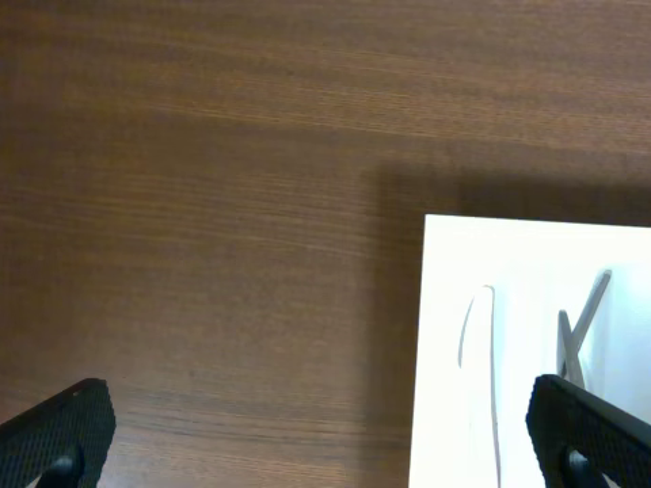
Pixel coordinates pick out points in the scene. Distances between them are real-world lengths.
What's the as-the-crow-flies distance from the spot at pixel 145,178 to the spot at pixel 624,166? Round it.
approx. 40 centimeters

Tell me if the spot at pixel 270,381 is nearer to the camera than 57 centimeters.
yes

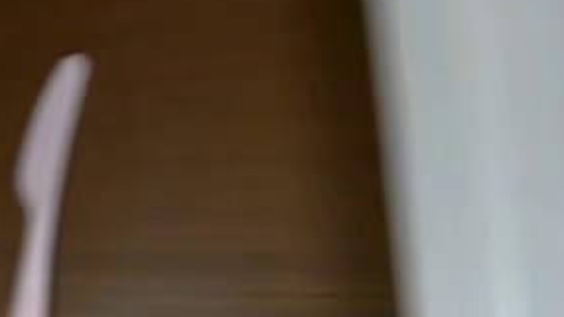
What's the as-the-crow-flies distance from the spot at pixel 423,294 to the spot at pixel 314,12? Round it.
approx. 12 centimeters

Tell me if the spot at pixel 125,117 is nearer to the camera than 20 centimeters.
no

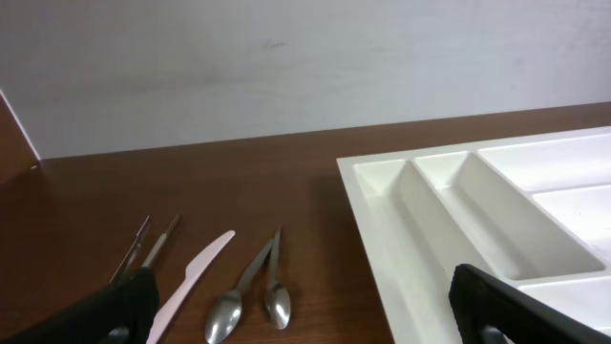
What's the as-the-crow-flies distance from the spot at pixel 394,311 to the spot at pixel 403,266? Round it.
approx. 10 centimeters

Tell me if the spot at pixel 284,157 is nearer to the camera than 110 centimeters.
yes

